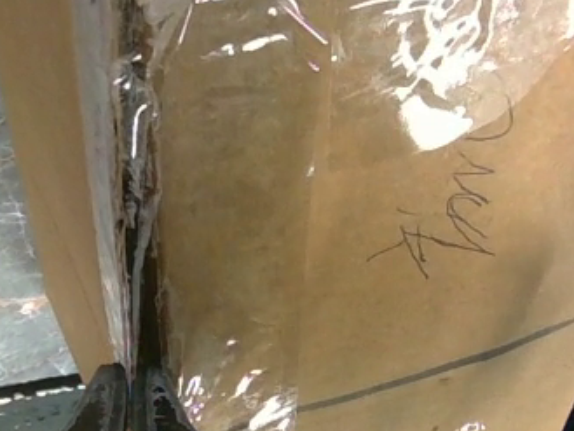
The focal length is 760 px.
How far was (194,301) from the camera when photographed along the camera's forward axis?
12.8cm

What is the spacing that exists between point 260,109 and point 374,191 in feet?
0.10

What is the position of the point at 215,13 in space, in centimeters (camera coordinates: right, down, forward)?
(-1.0, -2.6, 10.0)

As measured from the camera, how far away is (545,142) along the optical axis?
0.14m

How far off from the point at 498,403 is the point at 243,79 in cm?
12.1

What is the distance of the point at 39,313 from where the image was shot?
0.31m

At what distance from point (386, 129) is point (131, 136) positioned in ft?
0.14

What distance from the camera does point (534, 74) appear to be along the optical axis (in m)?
0.13

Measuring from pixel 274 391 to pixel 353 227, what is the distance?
40 mm

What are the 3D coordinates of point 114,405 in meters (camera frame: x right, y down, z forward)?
(-0.027, 0.029, 0.112)

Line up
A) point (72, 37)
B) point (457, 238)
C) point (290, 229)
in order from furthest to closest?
point (457, 238) > point (290, 229) > point (72, 37)

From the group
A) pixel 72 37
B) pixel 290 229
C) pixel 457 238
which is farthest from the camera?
pixel 457 238

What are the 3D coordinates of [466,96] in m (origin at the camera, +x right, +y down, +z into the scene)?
(0.028, -0.019, 0.130)

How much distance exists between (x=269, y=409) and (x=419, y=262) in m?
0.04

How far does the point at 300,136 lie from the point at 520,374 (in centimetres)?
10.1

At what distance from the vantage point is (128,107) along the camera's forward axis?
4.03 inches

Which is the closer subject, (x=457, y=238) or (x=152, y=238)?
(x=152, y=238)

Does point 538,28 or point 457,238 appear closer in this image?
point 538,28

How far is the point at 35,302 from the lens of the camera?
304 millimetres

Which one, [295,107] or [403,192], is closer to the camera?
[295,107]

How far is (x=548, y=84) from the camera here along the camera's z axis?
0.14 metres

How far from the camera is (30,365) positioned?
1.050ft

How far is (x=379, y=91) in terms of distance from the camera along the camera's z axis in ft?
0.40
